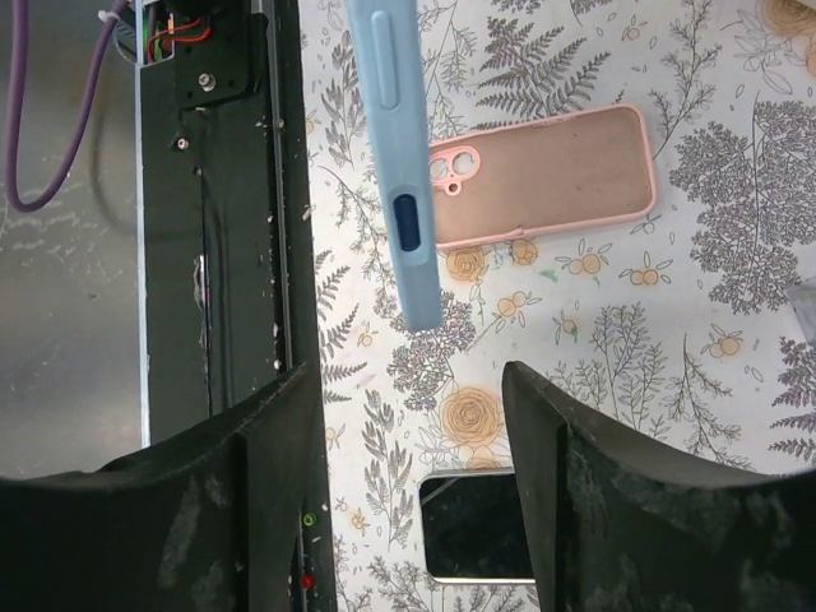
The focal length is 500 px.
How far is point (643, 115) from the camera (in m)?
0.322
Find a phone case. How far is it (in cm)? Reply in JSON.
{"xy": [576, 171], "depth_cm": 32.7}
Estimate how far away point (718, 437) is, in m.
0.296
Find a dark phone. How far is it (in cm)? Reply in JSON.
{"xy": [474, 534], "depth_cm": 32.2}
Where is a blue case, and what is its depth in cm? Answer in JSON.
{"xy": [384, 24], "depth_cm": 8.6}
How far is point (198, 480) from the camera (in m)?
0.070
